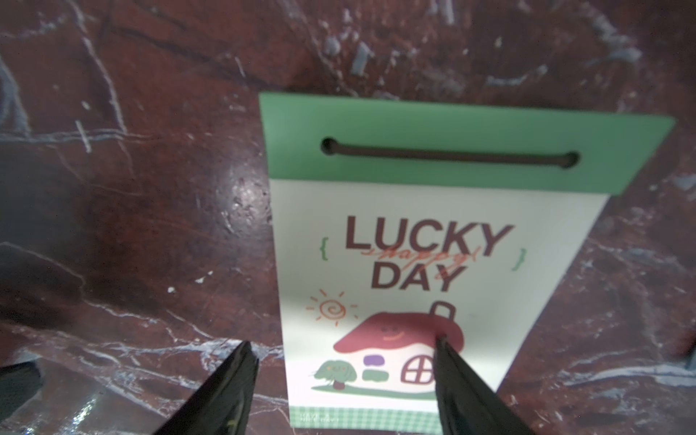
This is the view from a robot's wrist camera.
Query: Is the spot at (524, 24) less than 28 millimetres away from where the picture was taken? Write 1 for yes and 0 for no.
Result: 0
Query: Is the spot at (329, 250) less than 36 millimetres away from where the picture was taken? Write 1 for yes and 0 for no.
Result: 0
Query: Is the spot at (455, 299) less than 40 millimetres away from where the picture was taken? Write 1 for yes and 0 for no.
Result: 0
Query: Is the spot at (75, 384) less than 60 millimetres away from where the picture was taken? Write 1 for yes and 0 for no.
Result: 0
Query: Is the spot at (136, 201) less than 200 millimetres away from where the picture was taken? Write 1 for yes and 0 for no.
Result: 1
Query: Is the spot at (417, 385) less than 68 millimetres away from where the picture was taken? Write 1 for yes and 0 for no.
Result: 0
